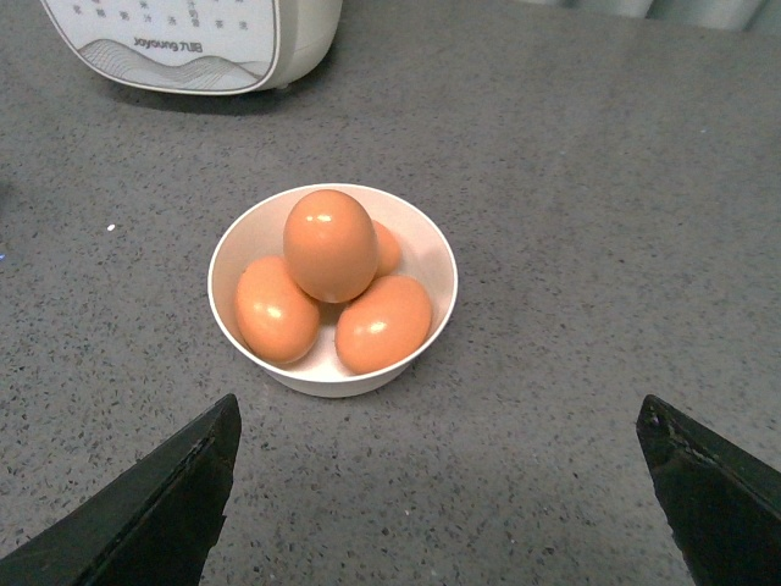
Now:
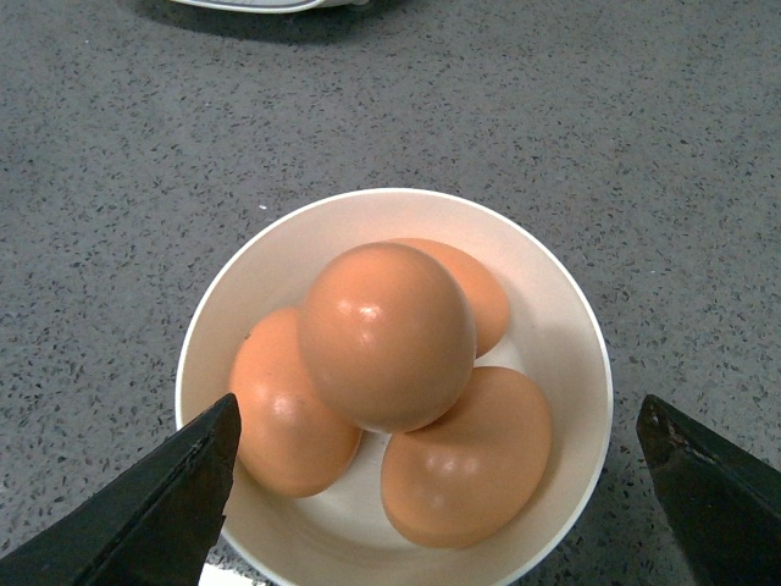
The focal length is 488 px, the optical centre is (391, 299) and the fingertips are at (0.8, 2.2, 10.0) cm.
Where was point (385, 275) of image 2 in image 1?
[331, 203]
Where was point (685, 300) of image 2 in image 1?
[510, 247]
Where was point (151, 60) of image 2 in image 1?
[132, 130]
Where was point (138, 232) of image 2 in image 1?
[143, 239]
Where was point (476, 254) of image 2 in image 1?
[378, 220]
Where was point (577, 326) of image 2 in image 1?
[438, 249]
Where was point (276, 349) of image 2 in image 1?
[265, 272]
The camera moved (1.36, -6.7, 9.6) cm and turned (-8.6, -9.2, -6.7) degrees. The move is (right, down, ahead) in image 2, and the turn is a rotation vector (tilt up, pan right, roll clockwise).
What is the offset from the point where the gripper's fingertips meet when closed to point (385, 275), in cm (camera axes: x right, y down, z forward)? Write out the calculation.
Match in image 1: (331, 203)
Lens distortion: small
Without the rotation = (331, 203) rotated by (8.6, 9.2, 6.7) degrees = (425, 123)
Disparity in y = 123 − 275 = -152 px
Pixels from centre = 123 − 299 = -176 px
Depth = (focal length × move down − pixels from centre × move ahead) / disparity = (488 × (-6.7) − (-176) × 9.6) / (-152) = (-3269.6 − (-1689.6)) / (-152) = -1580 / (-152) = 10.4 cm
Right of the camera = (x − centre x) × depth / focal length = (385 − 391) × 10.4 / 488 = -0.1 cm
Down from the camera = (y − centre y) × depth / focal length = (275 − 299) × 10.4 / 488 = -0.5 cm
From the fingertips = (right, down, depth) − fingertips = (-0.1, -0.5, 10.4) − (0.8, 2.2, 10.0) = (-0.9, -2.7, 0.4) cm
If I closed now, would that point be between the fingertips? no
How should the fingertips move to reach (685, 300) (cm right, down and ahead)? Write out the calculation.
Match in image 1: (510, 247)
Lens distortion: small
Without the rotation = (510, 247) rotated by (8.6, 9.2, 6.7) degrees = (612, 186)
Disparity in y = 186 − 300 = -114 px
Pixels from centre = 186 − 299 = -113 px
Depth = (focal length × move down − pixels from centre × move ahead) / disparity = (488 × (-6.7) − (-113) × 9.6) / (-114) = (-3269.6 − (-1084.8)) / (-114) = -2184.8 / (-114) = 19.2 cm
Right of the camera = (x − centre x) × depth / focal length = (685 − 391) × 19.2 / 488 = 11.6 cm
Down from the camera = (y − centre y) × depth / focal length = (300 − 299) × 19.2 / 488 = 0.0 cm
From the fingertips = (right, down, depth) − fingertips = (11.6, 0.0, 19.2) − (0.8, 2.2, 10.0) = (10.8, -2.2, 9.2) cm
If I closed now, would that point be between the fingertips? no
